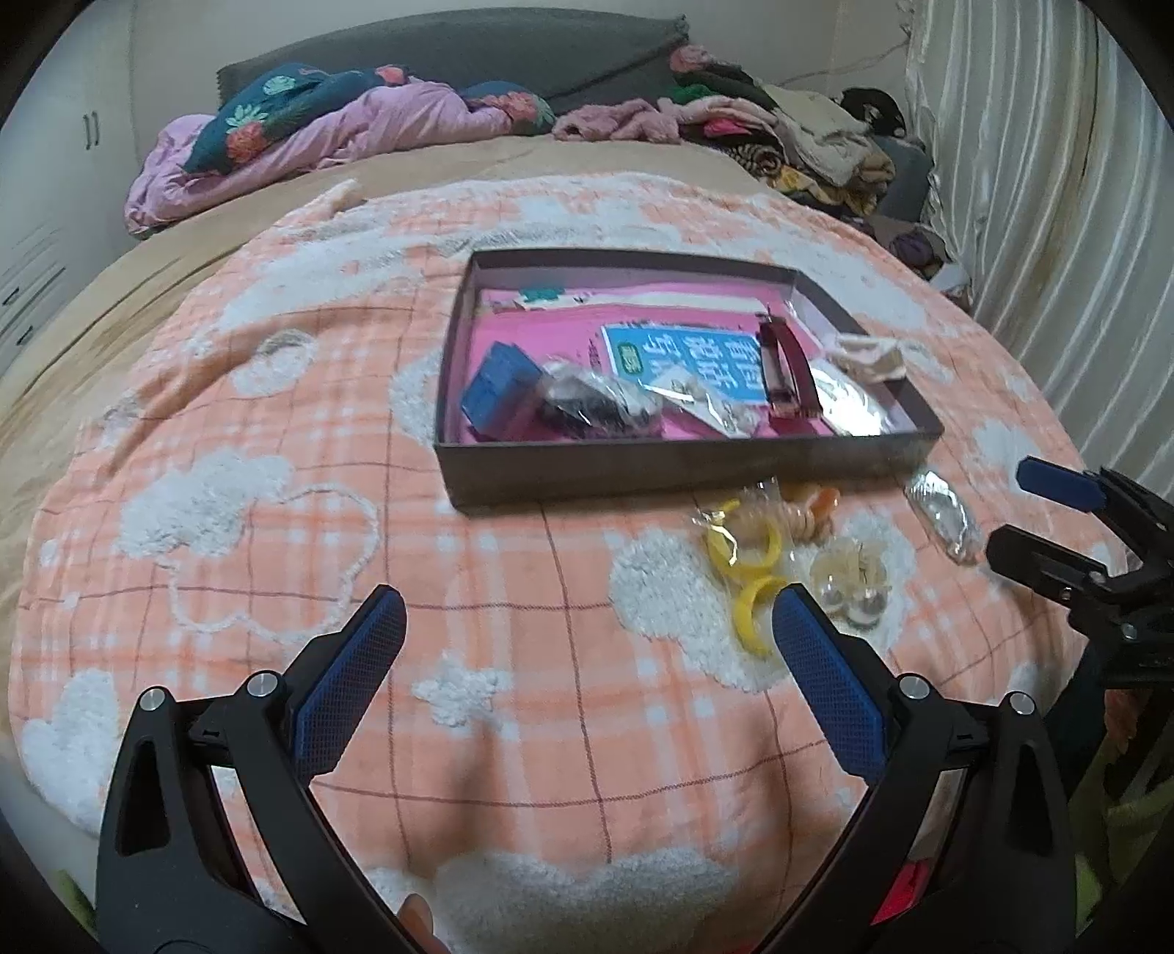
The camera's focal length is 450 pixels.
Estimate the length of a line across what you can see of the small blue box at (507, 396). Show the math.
Physical size ≈ 3.7 cm
Edge pixels: (474, 376), (534, 412)
Apparent size = sqrt((534 - 474)^2 + (412 - 376)^2) = 70 px
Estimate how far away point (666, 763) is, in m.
0.14
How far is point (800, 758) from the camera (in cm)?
14.5
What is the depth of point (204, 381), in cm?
25.7
